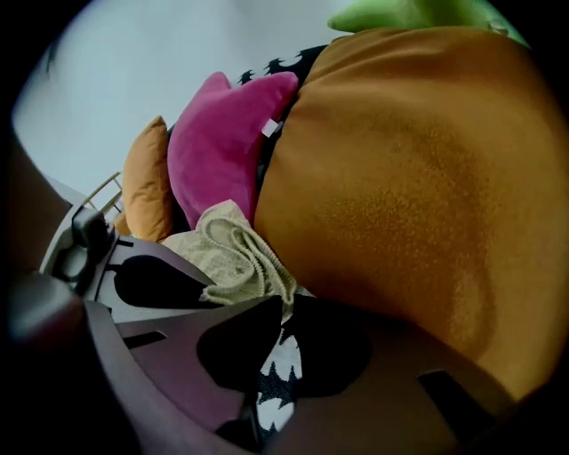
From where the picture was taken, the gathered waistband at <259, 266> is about 0.122m away.
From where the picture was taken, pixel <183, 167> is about 0.182m away.
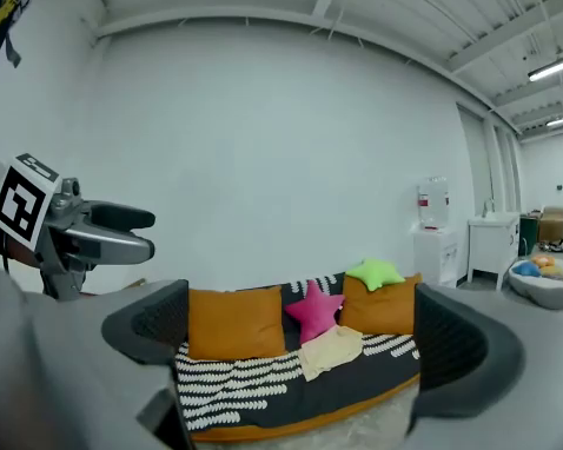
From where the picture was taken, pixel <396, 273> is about 1.147m away.
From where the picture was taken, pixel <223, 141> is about 1.120m away.
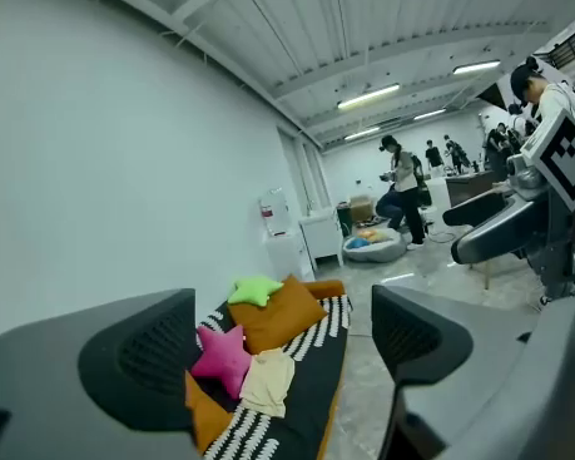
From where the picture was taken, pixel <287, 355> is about 1.039m away.
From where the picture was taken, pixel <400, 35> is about 1.822m away.
